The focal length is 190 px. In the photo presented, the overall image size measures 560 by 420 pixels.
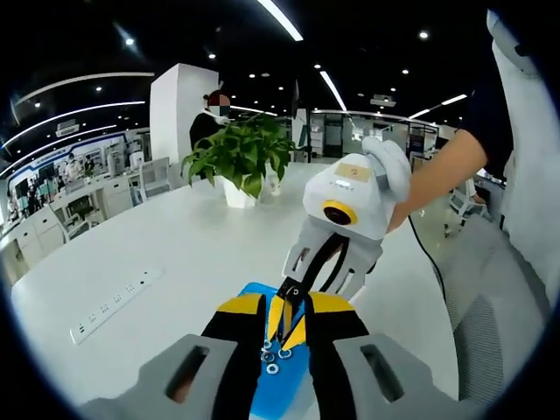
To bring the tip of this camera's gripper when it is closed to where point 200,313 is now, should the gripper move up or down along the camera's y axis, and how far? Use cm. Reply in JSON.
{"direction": "down", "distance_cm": 11.0}

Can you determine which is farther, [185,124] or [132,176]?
[185,124]

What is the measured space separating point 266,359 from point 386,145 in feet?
0.87

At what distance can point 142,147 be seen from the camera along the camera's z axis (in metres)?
4.31

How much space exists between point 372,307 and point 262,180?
482mm

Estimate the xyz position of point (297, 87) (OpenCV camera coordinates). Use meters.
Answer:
(0.138, -1.266, 1.605)

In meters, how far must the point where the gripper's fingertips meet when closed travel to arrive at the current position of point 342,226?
0.07

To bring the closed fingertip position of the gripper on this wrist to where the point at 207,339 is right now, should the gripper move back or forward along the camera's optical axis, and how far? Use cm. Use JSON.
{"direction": "back", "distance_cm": 5.9}

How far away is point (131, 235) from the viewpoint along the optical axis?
458mm

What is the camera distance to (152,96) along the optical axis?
8.099ft

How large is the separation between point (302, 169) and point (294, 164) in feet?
0.85

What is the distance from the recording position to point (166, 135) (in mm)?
2589

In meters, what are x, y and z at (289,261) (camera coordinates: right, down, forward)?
(0.005, 0.050, 0.177)

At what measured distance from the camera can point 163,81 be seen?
227.2 cm

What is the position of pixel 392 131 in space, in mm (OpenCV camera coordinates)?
(3472, -2522, 4779)

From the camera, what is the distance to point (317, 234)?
0.584 feet

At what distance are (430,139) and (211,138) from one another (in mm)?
6557

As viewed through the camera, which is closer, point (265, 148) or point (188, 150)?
point (265, 148)

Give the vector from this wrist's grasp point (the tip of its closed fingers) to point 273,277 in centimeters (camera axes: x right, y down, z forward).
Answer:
(-2.3, 7.0, 22.2)

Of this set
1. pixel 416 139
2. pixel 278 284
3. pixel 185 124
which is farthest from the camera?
pixel 416 139

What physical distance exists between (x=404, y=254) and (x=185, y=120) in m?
3.40

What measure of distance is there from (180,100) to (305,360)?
3.50 meters

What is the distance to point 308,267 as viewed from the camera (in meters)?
0.17

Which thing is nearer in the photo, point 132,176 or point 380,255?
point 380,255

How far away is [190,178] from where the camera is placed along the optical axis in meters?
0.52

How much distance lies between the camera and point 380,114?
186.38 inches

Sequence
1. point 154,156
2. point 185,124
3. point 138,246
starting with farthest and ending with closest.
point 154,156, point 185,124, point 138,246
